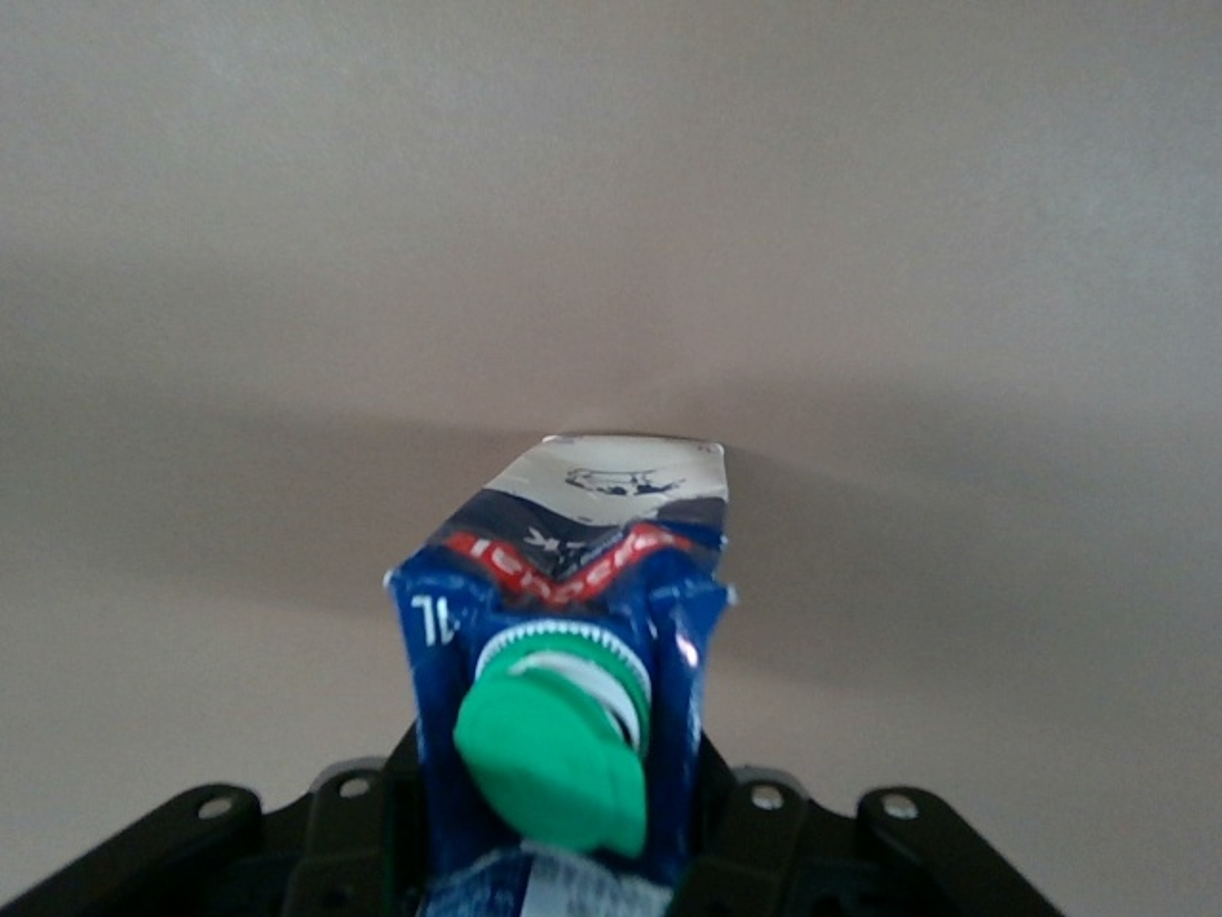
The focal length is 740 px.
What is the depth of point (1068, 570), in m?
0.31
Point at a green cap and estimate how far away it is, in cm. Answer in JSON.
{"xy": [554, 715], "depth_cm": 10.6}
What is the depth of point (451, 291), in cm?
28.8
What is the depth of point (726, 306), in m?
0.28
